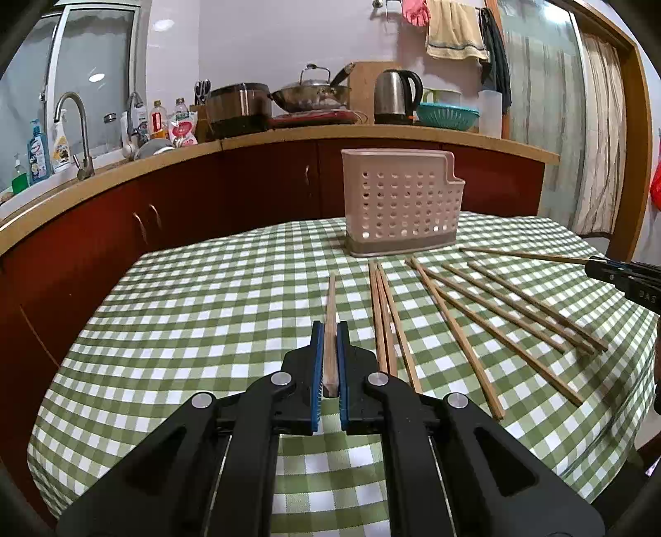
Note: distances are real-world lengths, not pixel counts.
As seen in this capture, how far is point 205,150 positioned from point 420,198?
70.7 centimetres

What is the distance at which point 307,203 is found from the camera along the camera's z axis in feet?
2.688

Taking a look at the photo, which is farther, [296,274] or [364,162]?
[296,274]

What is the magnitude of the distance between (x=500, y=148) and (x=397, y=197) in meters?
0.527

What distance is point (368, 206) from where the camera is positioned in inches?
13.01

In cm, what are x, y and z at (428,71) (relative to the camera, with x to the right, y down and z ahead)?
(47.4, -95.1, 90.5)

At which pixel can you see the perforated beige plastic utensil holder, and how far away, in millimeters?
[398, 203], 329 millimeters

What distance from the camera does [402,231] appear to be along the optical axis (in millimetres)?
356

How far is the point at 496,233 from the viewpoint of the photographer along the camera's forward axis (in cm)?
42.8

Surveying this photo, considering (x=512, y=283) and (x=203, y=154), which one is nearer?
(x=512, y=283)

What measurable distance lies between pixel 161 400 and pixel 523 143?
1891mm

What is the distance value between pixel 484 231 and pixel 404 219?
22.0cm

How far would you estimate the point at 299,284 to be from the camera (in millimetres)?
314

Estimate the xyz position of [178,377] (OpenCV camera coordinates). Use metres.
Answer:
(-0.139, 0.101, 0.186)

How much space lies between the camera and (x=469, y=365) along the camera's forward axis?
7.37 inches

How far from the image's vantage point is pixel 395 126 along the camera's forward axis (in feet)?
2.038

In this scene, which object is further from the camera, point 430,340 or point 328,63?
point 328,63

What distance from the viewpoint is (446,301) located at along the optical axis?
0.270m
